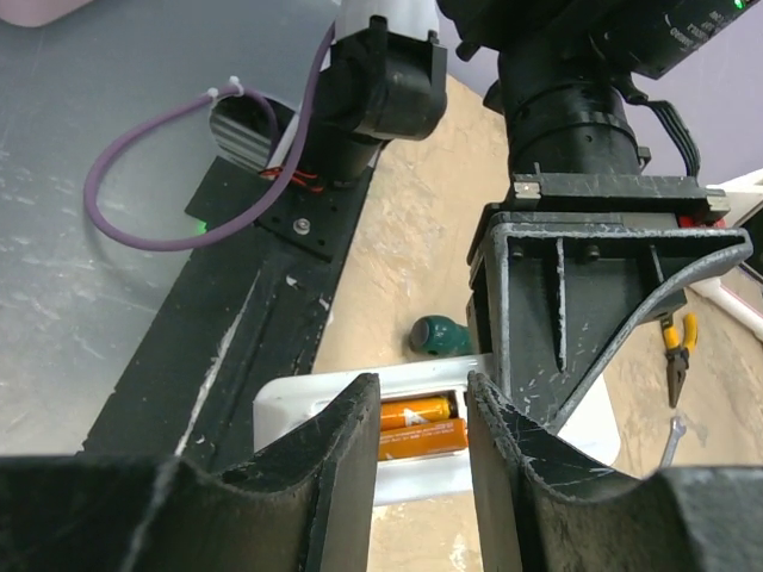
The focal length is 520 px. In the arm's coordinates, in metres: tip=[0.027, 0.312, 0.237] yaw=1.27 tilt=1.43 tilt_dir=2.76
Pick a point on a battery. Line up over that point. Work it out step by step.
Battery: pixel (433, 437)
Going straight down, the gripper lands at: (237, 516)
Offset right in the picture ≈ 0.022 m
Offset up in the picture ≈ -0.003 m
Picture right, in the arm's axes = (cos(yaw), sin(yaw)) = (cos(1.27), sin(1.27)) = (0.296, 0.955)
Picture up, in the arm's axes = (-sin(yaw), cos(yaw)) = (-0.955, 0.296)
Move = offset right * picture right + offset up * picture up = 0.022 * (0.296, 0.955) + (-0.003) * (-0.955, 0.296) = (0.009, 0.020) m
Goal = tip + move = (0.027, 0.312) + (0.009, 0.020) = (0.036, 0.332) m
Distance to move = sqrt(0.009^2 + 0.020^2) = 0.022 m
Lined up already (within 0.02 m)? 0.022 >= 0.02, so no
